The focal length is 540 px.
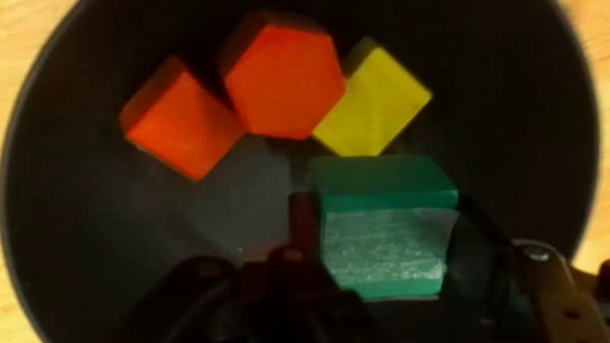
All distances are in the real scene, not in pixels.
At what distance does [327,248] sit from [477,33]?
0.077 meters

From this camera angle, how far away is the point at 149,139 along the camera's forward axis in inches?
6.56

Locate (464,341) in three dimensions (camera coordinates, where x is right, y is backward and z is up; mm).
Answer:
(55, -187, -59)

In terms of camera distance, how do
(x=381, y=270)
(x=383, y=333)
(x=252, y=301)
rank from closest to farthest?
(x=383, y=333), (x=252, y=301), (x=381, y=270)

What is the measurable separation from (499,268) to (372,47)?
83 millimetres

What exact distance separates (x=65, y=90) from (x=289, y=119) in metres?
0.065

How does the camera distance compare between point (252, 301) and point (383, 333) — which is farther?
point (252, 301)

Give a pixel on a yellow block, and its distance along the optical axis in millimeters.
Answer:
(375, 103), 184 millimeters

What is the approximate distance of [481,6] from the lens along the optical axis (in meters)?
0.150

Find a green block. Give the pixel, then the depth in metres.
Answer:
(389, 251), 0.159 metres

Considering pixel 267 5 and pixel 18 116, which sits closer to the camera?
pixel 18 116

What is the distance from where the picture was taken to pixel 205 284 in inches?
4.34

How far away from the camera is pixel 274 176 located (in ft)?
0.698

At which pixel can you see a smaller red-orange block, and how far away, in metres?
[184, 125], 0.169 metres

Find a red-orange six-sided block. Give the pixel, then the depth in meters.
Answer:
[284,82], 0.165 meters

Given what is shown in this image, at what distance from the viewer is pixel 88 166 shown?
0.171 meters

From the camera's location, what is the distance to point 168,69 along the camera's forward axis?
0.551ft

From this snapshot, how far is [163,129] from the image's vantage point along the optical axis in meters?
0.167

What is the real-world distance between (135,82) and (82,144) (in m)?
0.026

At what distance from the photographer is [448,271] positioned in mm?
173

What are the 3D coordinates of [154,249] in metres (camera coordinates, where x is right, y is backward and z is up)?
(-0.057, -0.203, -0.030)
